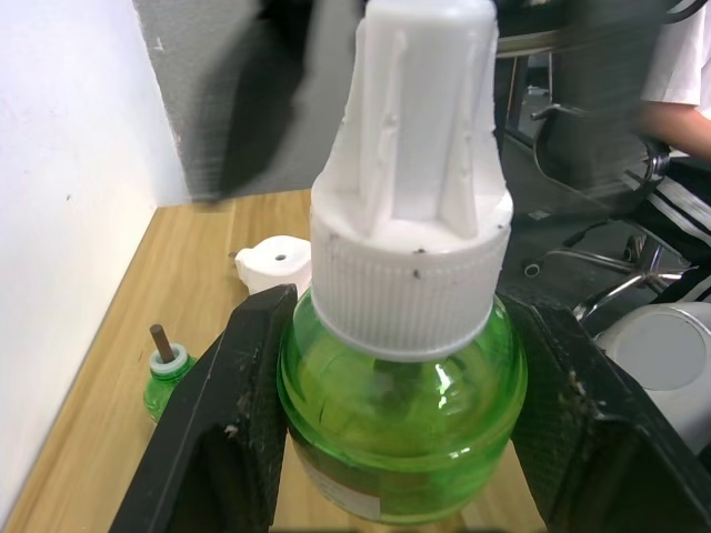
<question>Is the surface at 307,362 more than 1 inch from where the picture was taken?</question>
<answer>Yes.</answer>
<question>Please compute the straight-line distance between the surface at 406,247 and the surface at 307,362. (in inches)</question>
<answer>1.0 inches.</answer>
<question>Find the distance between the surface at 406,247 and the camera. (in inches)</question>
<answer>2.1 inches.</answer>
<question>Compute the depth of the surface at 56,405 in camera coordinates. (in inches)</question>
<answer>12.1 inches.</answer>
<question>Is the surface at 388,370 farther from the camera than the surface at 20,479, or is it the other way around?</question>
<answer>The surface at 20,479.</answer>
